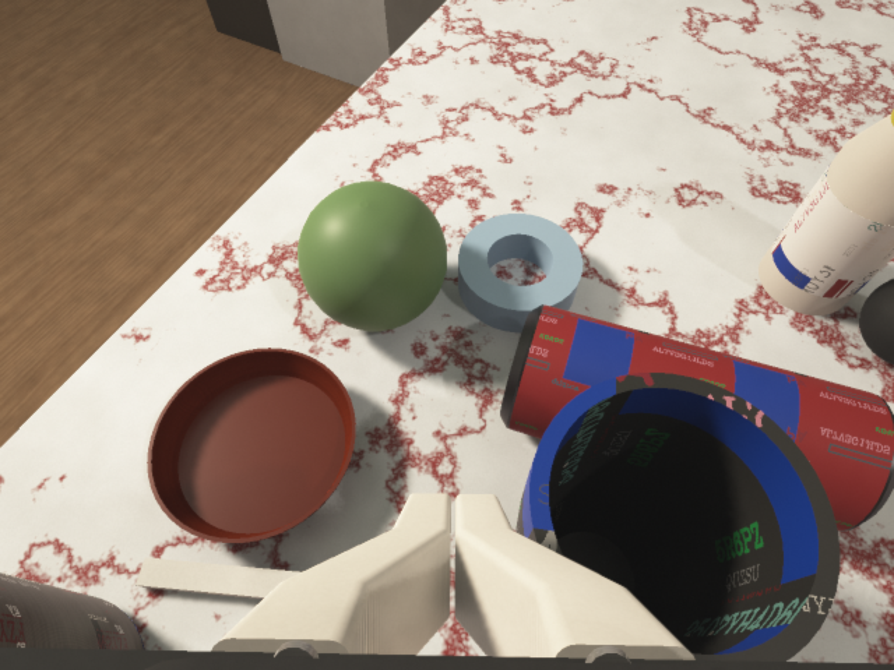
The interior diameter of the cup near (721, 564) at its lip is 6 centimeters.
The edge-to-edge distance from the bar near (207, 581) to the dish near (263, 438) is 1 centimeter.
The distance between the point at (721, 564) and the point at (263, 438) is 18 centimeters.
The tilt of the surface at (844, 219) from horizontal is 90°.
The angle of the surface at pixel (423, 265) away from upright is 27°.
